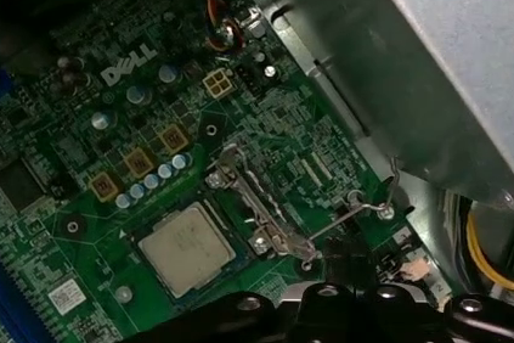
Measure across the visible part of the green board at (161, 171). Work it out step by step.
Real size ≈ 15.9 cm
Endpoints: (13, 277), (301, 72)
Apparent size = sqrt((301 - 13)^2 + (277 - 72)^2) = 354 px
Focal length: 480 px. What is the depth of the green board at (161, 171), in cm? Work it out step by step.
Depth = focal length * real size / apparent size = 480 * 15.9 / 354 = 21.6 cm
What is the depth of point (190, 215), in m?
0.212
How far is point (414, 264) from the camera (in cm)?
20.6
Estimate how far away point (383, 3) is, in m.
0.088
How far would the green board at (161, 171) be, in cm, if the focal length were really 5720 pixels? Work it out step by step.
Depth = focal length * real size / apparent size = 5720 * 15.9 / 354 = 256.9 cm
